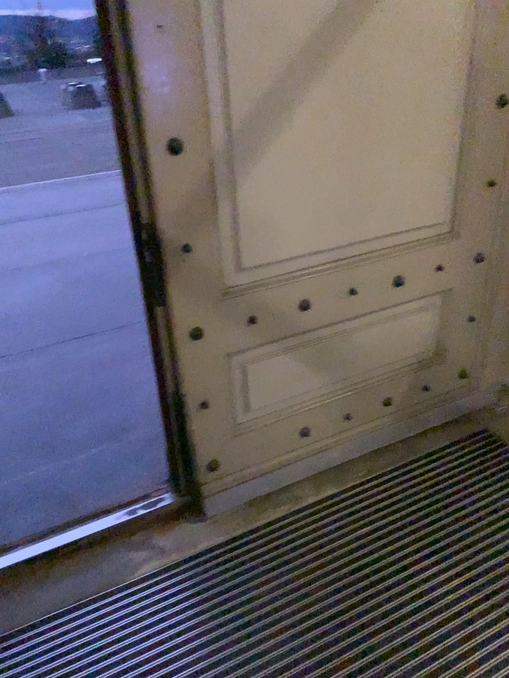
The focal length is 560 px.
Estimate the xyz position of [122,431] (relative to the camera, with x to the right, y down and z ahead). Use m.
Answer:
(-0.55, 0.42, 2.33)

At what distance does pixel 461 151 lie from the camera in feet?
5.95

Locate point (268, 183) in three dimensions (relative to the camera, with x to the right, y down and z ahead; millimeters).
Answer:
(40, -416, 1567)

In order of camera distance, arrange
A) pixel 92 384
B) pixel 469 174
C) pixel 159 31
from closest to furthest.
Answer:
pixel 159 31, pixel 469 174, pixel 92 384

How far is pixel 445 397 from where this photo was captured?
228cm

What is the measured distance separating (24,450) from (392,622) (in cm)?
152

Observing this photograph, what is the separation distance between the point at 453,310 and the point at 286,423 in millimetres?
768

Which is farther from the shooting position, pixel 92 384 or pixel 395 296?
pixel 92 384

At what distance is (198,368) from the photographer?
1.70 meters

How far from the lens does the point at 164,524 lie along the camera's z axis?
6.31 feet

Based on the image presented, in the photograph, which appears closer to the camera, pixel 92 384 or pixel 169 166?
pixel 169 166

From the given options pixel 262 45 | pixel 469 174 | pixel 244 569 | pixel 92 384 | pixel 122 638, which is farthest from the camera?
pixel 92 384

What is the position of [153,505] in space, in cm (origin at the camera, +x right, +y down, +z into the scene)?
(-34, 60, 194)

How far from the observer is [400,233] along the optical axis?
6.08 ft

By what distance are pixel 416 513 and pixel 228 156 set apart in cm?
132

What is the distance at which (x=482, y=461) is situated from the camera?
6.91 feet

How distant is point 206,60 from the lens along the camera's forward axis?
1.37 metres

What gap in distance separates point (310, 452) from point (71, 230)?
11.9 feet

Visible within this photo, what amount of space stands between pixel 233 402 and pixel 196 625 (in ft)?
2.15

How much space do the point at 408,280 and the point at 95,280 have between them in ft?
8.24

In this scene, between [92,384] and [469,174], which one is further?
[92,384]

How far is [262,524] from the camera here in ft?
6.25

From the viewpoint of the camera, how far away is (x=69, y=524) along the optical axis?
1884 millimetres
